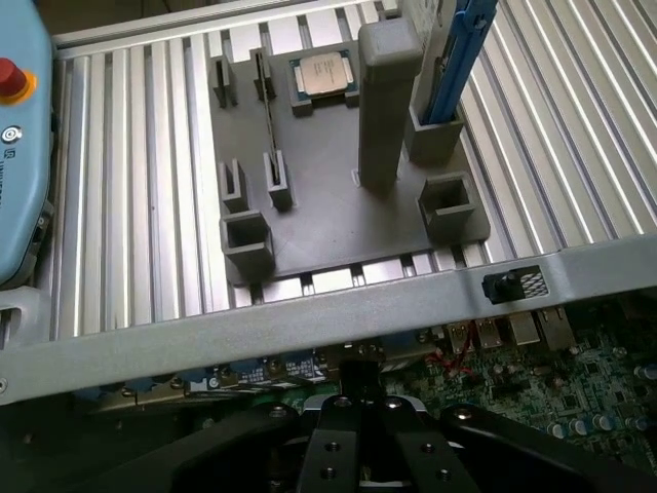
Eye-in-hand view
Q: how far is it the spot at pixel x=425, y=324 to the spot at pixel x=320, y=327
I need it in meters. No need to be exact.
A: 0.03 m
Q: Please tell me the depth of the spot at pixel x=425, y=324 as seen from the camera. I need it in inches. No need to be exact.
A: 5 in
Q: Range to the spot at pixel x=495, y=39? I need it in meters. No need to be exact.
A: 0.38 m
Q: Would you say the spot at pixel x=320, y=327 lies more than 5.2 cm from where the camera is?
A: yes
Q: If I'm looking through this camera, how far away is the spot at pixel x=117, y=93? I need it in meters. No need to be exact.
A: 0.39 m
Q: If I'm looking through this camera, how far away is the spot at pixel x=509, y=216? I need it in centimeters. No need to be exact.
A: 32 cm
